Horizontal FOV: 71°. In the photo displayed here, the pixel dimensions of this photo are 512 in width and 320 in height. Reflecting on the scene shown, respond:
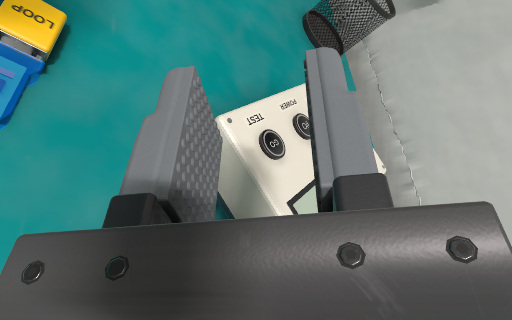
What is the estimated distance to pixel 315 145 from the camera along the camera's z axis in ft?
0.289

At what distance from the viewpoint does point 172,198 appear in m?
0.088

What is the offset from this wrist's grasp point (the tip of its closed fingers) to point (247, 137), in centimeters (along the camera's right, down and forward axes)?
(-0.7, 0.5, 12.3)

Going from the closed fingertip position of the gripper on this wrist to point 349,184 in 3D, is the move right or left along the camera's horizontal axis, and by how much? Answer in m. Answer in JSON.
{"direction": "right", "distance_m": 0.019}

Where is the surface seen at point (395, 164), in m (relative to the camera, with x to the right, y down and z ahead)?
(0.195, 0.006, 0.502)

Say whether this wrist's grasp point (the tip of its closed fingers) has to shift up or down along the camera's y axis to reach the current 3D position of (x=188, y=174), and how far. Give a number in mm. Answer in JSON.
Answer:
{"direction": "down", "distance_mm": 25}

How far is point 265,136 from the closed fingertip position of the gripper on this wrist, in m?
0.132

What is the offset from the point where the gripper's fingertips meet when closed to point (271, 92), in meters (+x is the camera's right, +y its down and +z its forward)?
(0.016, -0.052, 0.260)

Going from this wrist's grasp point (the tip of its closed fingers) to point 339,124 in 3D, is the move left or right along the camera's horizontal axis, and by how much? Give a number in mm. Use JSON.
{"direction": "right", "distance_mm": 20}

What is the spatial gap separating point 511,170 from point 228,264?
1.432 ft

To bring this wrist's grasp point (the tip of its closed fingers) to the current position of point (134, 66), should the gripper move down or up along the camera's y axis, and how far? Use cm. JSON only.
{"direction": "up", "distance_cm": 5.2}

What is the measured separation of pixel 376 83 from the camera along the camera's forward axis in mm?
552

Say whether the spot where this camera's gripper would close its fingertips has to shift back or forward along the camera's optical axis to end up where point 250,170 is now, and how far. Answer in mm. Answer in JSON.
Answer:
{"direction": "forward", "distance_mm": 114}

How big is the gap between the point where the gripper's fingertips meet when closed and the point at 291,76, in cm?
31.5

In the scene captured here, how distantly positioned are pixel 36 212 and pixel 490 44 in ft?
1.639

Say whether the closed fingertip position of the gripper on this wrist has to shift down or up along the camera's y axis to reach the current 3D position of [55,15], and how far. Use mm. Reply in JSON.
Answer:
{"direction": "up", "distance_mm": 74}

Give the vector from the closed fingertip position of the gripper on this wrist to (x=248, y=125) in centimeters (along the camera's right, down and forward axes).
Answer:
(-0.6, -0.3, 12.9)

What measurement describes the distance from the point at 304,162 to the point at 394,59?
338 millimetres

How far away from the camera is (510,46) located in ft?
1.376

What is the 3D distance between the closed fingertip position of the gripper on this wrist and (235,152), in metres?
0.118
